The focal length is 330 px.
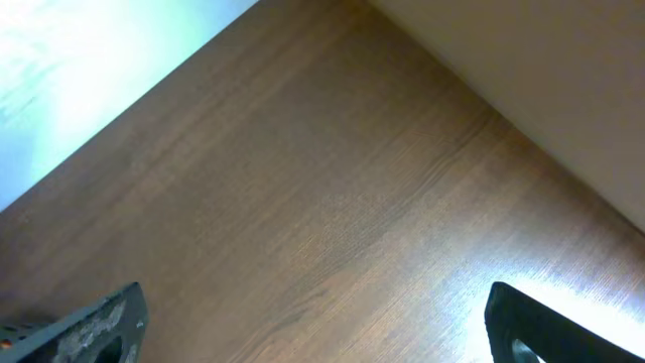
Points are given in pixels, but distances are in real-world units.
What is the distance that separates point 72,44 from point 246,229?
12.36 inches

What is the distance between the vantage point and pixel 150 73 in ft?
1.66

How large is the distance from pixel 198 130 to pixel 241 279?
238 millimetres

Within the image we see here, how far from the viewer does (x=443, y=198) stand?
47.6 cm

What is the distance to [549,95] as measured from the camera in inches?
16.18

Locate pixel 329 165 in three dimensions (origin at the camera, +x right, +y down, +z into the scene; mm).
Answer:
(14, -22, 492)

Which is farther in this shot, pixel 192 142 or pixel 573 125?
pixel 192 142

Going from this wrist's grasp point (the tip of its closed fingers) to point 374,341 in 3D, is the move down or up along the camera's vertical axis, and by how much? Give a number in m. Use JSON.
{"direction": "down", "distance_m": 0.181}

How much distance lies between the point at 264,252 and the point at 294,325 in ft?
0.35

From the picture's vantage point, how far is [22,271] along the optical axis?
47.1 cm

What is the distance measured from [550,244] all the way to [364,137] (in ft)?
1.00

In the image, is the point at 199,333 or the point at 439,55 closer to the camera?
the point at 199,333

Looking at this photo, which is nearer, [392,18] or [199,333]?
[199,333]

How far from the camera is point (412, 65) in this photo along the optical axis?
20.71 inches

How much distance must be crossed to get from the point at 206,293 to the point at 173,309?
0.05 m

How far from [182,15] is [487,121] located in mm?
482

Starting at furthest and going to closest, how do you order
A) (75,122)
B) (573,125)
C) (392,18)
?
(392,18), (75,122), (573,125)

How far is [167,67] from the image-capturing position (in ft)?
1.71

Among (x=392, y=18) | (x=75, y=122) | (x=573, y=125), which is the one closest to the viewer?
(x=573, y=125)

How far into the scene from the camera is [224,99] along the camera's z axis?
0.52 m

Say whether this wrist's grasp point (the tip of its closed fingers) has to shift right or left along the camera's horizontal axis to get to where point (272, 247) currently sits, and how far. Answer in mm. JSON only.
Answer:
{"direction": "left", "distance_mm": 67}

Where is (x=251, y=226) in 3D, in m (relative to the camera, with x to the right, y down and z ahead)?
(-0.099, 0.067, 0.475)

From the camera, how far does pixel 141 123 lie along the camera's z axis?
20.35 inches

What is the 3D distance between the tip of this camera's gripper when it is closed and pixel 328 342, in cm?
38.8

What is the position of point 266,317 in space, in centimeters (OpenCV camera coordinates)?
(-7.3, 18.7, 44.7)

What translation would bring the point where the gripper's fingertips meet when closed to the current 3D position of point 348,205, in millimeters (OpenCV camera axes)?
(42, 1, 383)

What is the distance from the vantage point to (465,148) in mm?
493
